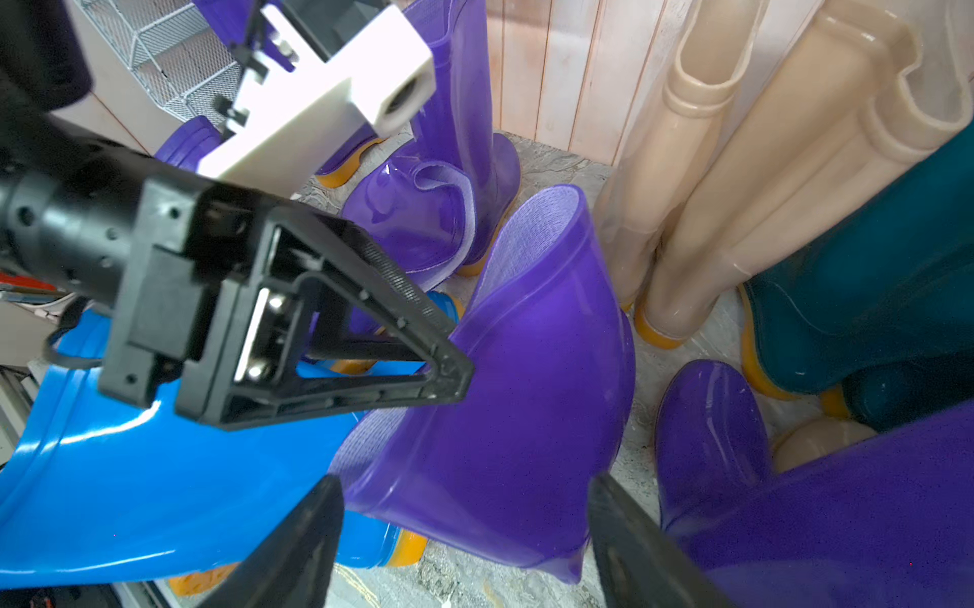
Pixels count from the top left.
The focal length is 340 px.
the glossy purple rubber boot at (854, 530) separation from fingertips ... 173 millimetres
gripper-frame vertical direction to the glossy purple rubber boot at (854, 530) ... down
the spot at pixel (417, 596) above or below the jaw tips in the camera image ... below
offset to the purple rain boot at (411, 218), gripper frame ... left 58 millimetres; up 7 millimetres; forward 265 millimetres
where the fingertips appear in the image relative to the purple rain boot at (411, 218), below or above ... below
